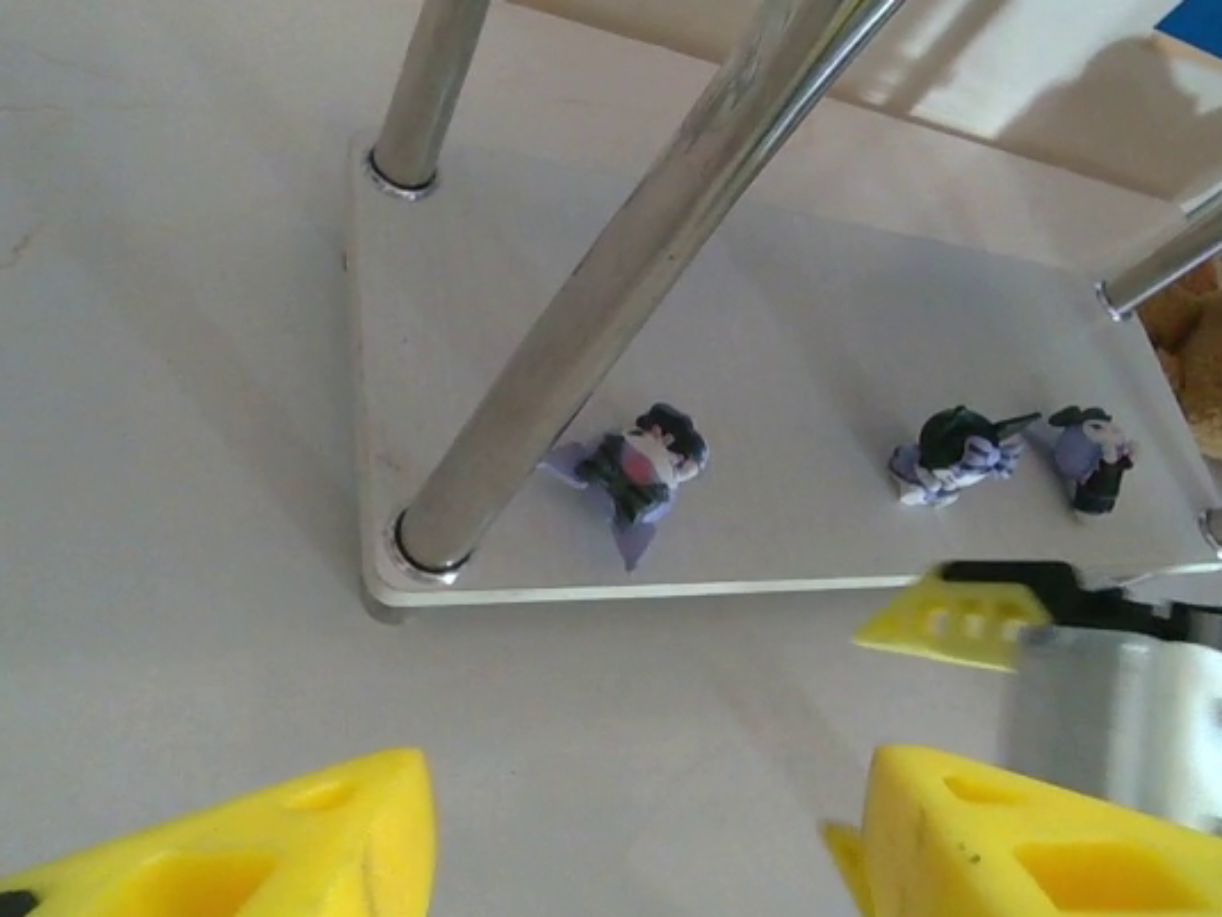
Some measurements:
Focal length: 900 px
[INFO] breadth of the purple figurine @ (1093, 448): 3.7 cm
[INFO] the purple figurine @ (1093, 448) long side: 5.3 cm
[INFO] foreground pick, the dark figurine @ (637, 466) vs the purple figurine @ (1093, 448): The dark figurine
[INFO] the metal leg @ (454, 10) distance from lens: 31.2 cm
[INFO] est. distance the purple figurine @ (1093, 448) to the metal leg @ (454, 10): 35.6 cm
